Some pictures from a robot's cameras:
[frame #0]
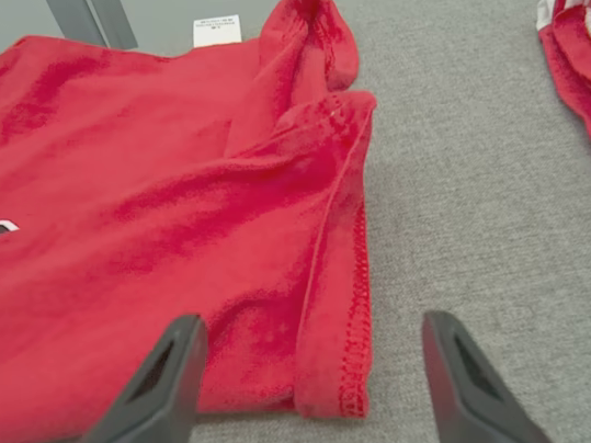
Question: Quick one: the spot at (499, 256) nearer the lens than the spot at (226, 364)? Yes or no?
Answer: no

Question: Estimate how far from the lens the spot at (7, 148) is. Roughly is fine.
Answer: about 0.25 metres

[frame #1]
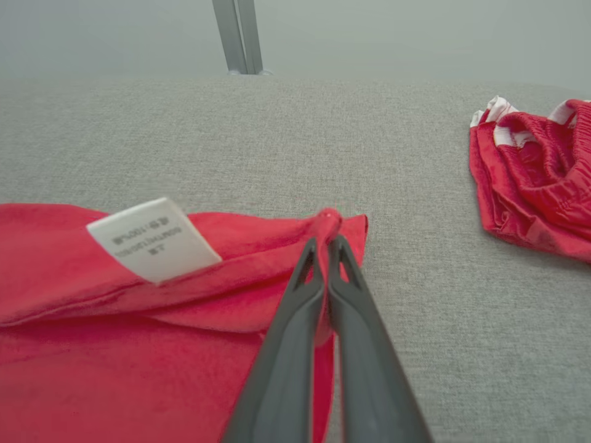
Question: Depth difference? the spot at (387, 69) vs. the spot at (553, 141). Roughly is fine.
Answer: about 0.39 metres

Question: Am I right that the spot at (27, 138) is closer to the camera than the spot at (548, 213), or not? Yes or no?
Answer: no

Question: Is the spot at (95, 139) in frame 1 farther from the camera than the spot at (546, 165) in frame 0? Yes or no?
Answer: yes

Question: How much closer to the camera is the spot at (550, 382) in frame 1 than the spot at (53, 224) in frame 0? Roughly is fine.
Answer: 0.06 metres

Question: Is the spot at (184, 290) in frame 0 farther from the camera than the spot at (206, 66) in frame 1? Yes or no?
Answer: no

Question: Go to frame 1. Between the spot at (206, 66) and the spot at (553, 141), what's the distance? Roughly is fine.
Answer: about 0.64 metres

